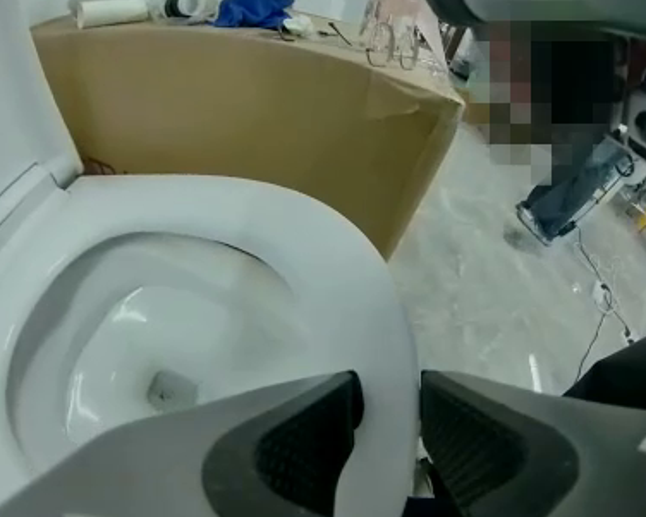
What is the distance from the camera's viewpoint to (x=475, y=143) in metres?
1.69

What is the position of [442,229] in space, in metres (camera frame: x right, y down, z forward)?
(0.491, -0.123, 0.986)

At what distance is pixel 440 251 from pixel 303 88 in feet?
2.81

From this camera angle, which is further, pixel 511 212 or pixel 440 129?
pixel 511 212

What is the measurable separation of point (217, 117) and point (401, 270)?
0.71 meters

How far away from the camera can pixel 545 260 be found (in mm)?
971

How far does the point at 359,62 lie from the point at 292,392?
0.23 metres

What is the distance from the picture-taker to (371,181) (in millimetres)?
242

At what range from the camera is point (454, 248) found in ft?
3.06

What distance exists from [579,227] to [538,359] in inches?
52.12

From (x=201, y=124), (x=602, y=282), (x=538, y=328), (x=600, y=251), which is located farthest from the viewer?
(x=600, y=251)

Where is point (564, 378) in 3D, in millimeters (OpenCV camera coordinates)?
(818, 447, 610)

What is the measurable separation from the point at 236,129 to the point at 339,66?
12.2 centimetres

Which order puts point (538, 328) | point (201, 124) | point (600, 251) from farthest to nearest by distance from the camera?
point (600, 251) > point (538, 328) > point (201, 124)

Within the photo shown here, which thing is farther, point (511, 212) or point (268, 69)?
point (511, 212)

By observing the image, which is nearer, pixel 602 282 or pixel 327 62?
pixel 327 62

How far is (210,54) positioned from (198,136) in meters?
0.09

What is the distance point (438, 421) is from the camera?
0.07 m

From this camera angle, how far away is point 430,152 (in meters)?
0.21

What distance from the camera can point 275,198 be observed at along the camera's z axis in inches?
5.28

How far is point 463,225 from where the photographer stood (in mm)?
1026

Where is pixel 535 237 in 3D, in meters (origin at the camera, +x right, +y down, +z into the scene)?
(1.106, -0.106, 1.064)

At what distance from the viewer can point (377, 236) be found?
0.959 feet
